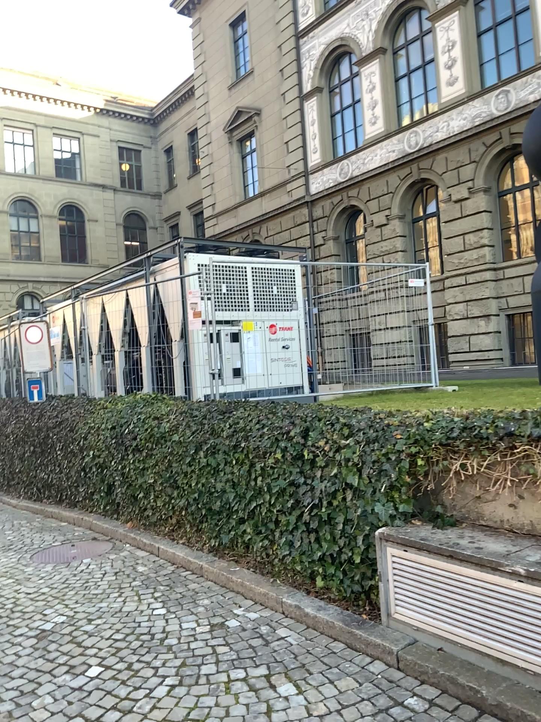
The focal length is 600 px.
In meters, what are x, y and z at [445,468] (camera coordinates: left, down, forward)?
(-0.99, 0.65, 3.37)

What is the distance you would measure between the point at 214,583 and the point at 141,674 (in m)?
1.12

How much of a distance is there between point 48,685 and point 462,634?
83.8 inches

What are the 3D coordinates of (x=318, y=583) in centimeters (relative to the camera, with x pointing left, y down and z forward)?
(-31, 146, 379)

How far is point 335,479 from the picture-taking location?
12.5ft

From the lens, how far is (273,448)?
4.39m

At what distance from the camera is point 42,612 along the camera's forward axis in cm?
399

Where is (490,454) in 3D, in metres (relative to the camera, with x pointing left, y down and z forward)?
(-1.16, 0.53, 3.14)

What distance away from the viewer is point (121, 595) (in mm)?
4176

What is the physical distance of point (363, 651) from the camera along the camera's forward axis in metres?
3.13

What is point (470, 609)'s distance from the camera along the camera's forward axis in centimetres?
287

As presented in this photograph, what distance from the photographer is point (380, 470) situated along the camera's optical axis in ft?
11.7

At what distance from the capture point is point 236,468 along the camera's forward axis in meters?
4.70

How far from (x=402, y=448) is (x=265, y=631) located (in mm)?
1330

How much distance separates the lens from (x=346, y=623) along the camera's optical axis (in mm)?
3395
